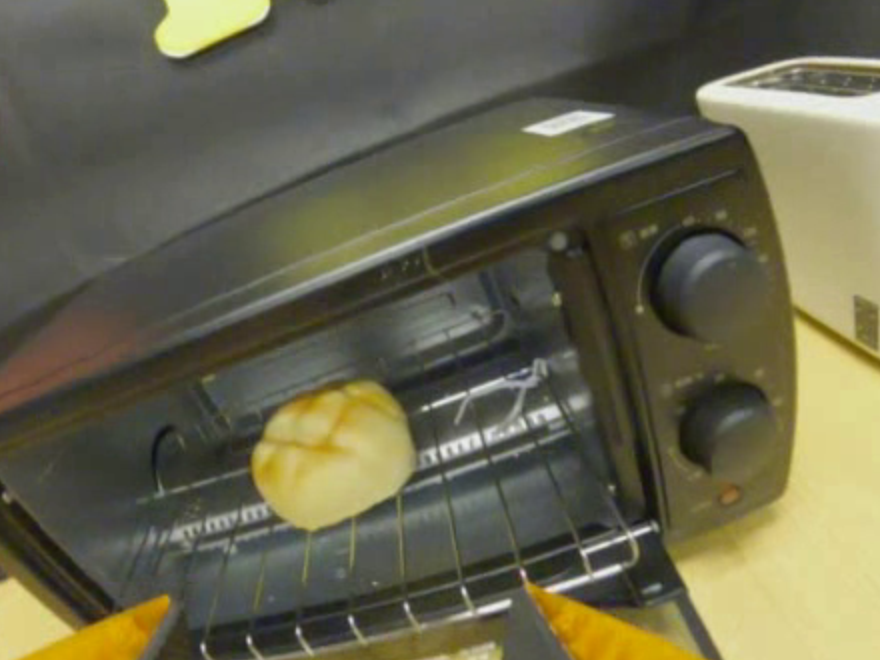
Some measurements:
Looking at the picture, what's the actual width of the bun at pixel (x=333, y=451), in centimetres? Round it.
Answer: Close to 7 centimetres.
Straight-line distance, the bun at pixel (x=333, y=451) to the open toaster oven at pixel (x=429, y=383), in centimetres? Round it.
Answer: Roughly 17 centimetres.
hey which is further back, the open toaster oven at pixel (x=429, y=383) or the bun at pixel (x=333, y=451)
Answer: That's the open toaster oven.
